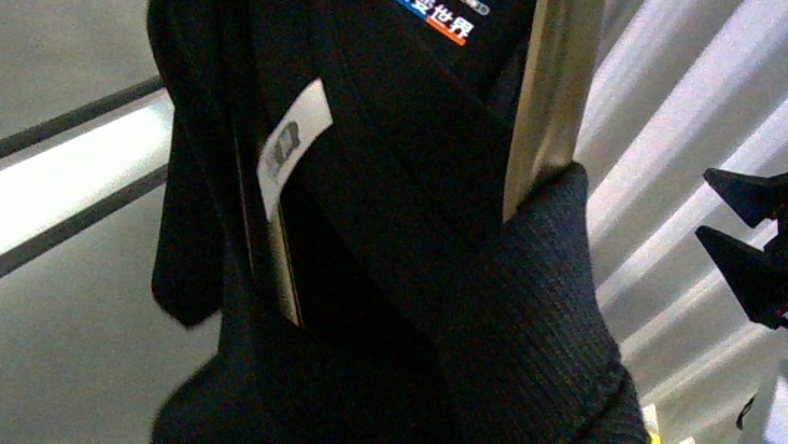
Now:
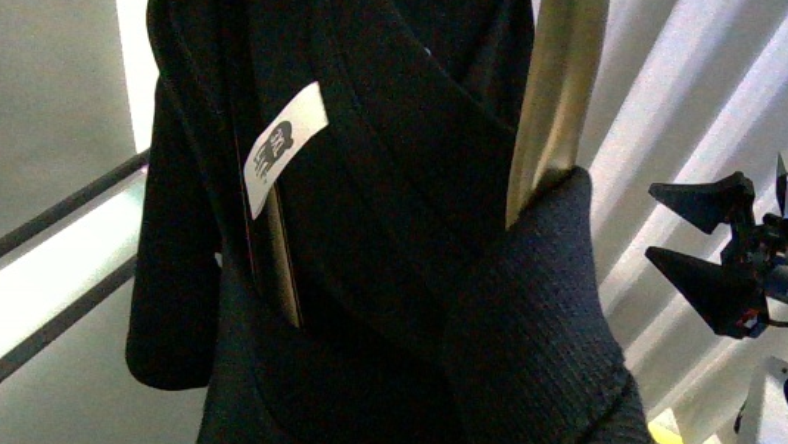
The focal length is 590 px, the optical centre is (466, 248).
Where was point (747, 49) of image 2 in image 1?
out of view
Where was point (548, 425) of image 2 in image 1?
on the gripper
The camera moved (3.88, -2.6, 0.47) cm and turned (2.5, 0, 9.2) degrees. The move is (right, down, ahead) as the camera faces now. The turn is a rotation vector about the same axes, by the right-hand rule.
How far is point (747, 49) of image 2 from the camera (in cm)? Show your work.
In image 1: out of view, so can't triangulate
Depth: about 116.1 cm
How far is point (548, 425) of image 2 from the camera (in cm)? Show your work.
In image 1: it moves with the camera, so can't triangulate
Depth: about 7.0 cm
